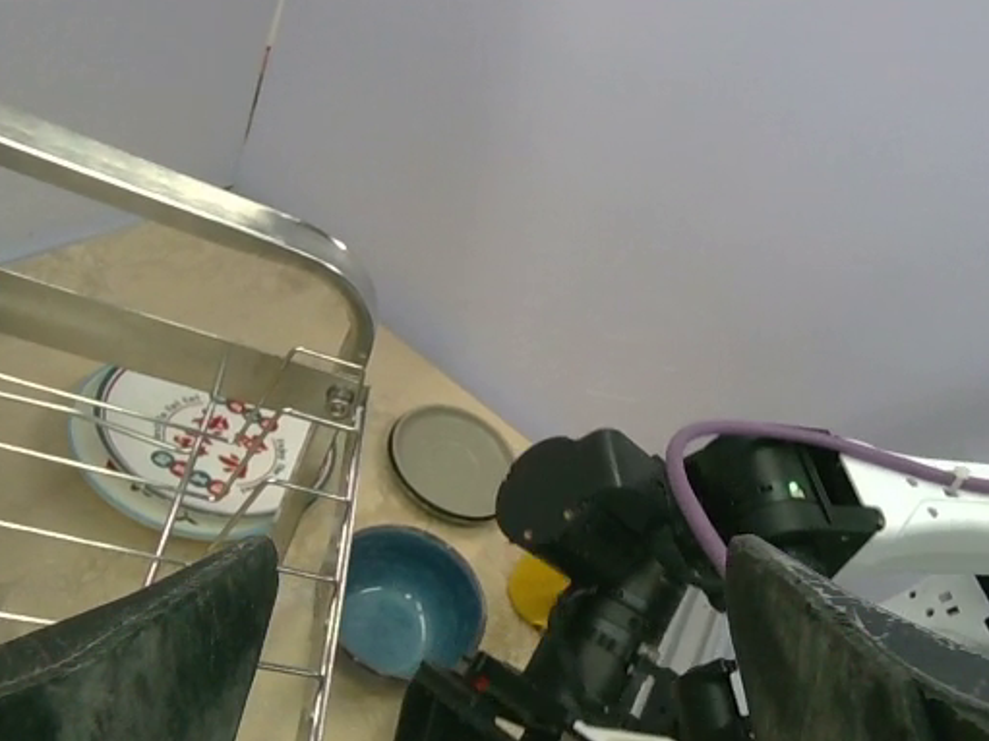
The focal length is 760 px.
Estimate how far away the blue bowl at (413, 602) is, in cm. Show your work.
True size ~ 12.3 cm
Edge pixels: (405, 680), (425, 532)
Size in the image = sqrt((425 - 405)**2 + (680 - 532)**2) = 149 px
Depth = focal length * true size / size in the image = 760 * 12.3 / 149 = 62.7 cm
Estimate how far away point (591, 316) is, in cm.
82.6
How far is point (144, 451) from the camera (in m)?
0.603
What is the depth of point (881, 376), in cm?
72.1
